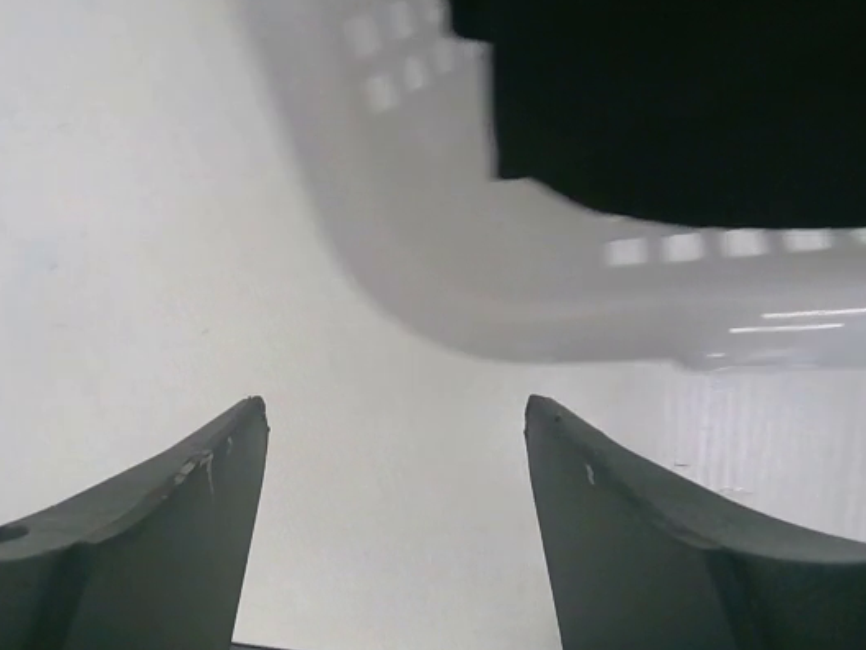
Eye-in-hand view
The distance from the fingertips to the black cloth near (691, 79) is 13 cm.
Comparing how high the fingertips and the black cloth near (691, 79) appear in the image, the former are lower.
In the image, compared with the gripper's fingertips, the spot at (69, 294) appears higher.
